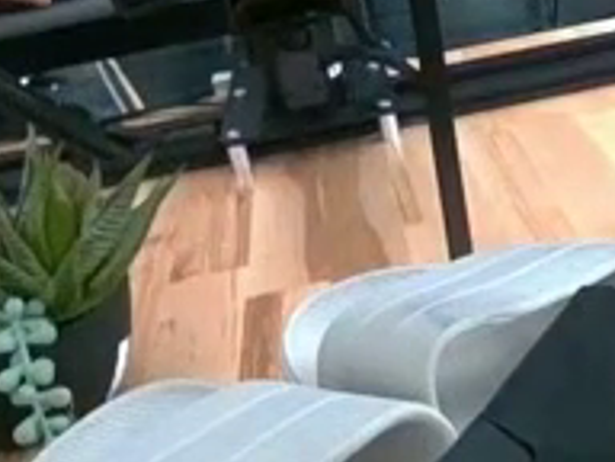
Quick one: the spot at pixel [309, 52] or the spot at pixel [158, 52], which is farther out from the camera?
spot at pixel [158, 52]
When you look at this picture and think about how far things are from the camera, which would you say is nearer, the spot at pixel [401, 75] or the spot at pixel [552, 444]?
spot at pixel [552, 444]
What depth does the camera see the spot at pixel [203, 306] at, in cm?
57.0
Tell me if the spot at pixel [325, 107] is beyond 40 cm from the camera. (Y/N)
Y
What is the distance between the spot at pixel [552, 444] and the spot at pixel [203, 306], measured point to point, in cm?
50.6
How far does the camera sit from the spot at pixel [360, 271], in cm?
56.6
